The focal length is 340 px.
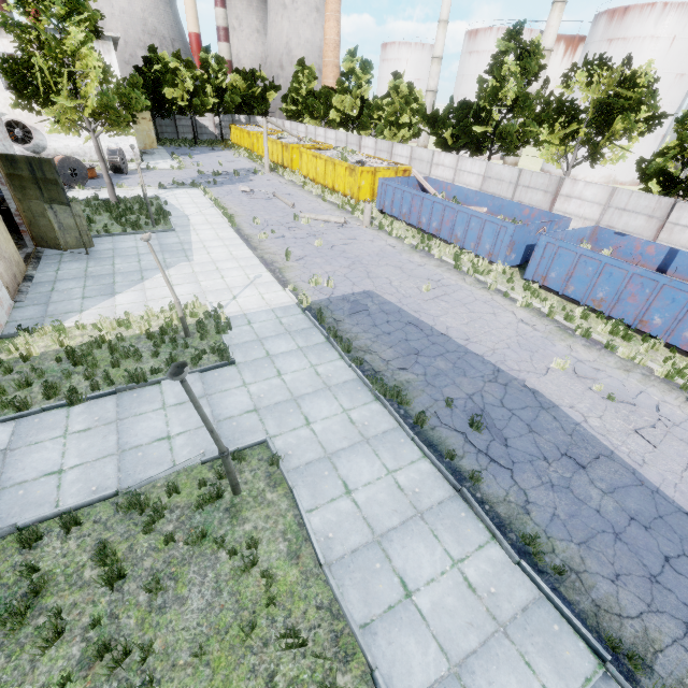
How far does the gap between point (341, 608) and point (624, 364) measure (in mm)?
11548

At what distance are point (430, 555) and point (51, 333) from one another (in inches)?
457

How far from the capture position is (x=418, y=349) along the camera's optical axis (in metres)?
11.3

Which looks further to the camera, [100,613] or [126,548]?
[126,548]

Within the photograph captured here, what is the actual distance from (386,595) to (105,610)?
4270mm

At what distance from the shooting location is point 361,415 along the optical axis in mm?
8719

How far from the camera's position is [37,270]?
1414 centimetres

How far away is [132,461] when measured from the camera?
7.22 metres

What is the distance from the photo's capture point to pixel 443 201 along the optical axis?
19.7 meters

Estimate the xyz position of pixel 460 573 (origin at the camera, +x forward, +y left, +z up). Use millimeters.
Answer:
(5879, -1993, -3922)

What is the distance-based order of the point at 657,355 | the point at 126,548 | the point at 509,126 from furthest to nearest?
1. the point at 509,126
2. the point at 657,355
3. the point at 126,548

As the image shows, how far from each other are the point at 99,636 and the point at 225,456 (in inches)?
112

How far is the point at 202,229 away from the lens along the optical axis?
19688mm

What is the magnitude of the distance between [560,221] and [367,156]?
1921 centimetres

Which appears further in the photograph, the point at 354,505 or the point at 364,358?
the point at 364,358

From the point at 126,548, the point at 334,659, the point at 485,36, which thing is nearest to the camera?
the point at 334,659

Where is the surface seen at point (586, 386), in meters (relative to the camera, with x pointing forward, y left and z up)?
(10.15, -7.15, -1.25)

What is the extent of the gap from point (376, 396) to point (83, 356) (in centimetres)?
791

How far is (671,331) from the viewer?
11992 millimetres

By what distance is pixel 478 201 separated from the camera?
22594 mm

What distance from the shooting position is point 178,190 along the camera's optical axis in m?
26.9

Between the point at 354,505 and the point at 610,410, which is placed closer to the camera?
the point at 354,505

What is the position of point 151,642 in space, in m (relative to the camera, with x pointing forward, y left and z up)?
(4.89, 2.74, -4.24)
